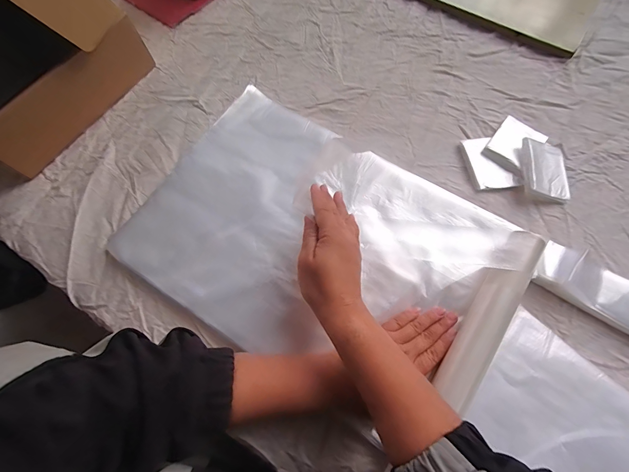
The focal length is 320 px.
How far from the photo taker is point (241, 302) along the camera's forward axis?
1.224 ft

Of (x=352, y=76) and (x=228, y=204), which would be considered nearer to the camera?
(x=228, y=204)

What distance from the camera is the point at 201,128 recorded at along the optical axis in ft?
1.559

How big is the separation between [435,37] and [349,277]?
475 mm

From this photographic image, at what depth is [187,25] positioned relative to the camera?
55.1 centimetres

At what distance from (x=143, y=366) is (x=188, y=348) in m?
0.037

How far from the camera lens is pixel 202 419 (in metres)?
0.256

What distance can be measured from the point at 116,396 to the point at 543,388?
1.324 ft

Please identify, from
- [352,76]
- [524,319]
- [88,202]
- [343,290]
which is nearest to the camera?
[343,290]

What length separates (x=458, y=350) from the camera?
0.338 meters

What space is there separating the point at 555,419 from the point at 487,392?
69mm

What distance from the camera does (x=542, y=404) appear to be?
1.090ft

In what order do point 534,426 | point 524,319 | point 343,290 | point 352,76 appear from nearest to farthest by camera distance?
point 343,290 < point 534,426 < point 524,319 < point 352,76

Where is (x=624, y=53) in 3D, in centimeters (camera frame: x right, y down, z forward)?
(50.5, -29.7, 51.8)

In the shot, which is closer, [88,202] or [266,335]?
[266,335]

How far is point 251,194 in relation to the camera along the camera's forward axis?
0.420m

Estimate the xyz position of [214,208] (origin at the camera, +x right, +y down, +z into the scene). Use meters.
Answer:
(-0.128, -0.035, 0.408)

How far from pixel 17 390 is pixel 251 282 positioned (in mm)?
223

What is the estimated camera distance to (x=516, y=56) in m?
0.522

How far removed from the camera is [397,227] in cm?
39.6

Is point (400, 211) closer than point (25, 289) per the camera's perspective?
Yes

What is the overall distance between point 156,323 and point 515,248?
43.0 centimetres

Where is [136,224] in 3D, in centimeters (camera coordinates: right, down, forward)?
(-23.1, -1.4, 41.4)
